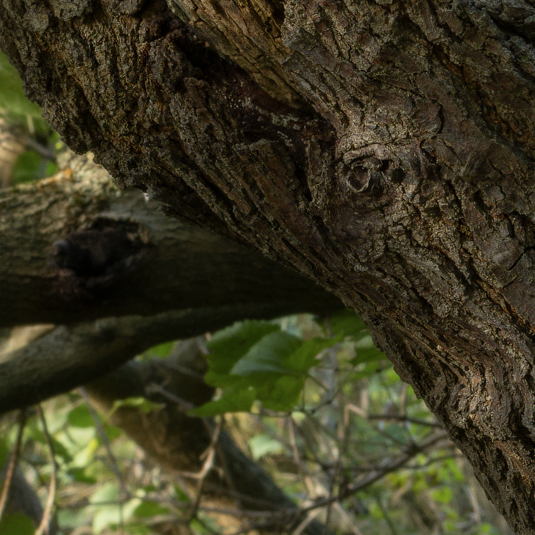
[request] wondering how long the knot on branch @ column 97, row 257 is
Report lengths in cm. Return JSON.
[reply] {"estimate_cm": 9.1}
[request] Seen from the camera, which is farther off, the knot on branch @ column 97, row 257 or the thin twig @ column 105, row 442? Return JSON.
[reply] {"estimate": "thin twig"}
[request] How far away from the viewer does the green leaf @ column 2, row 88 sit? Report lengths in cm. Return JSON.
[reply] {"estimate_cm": 97.7}
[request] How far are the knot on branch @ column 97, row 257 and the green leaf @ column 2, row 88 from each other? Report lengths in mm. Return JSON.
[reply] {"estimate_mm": 293}
